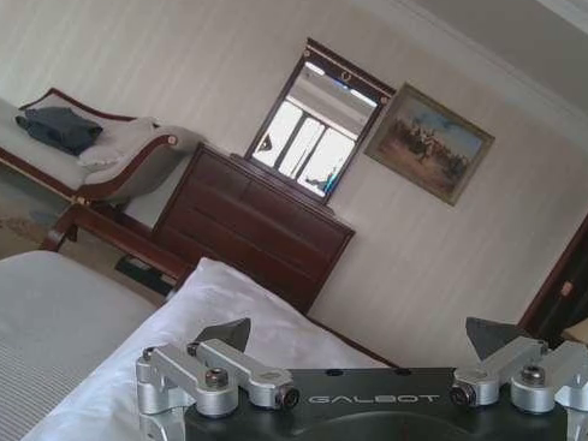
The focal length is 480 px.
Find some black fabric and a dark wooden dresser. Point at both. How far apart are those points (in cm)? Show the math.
Black fabric: at (58, 127), depth: about 285.7 cm
Dark wooden dresser: at (229, 213), depth: about 307.0 cm
Gap in the image plane: about 112.2 cm
Depth gap = 307.0 - 285.7 = 21.3 cm
Distance = sqrt(gap in the image plane^2 + depth gap^2) = sqrt(112.2^2 + 21.3^2) = 114.2 cm
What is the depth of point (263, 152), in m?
3.474
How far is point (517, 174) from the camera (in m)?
3.641
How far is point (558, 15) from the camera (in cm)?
256.4
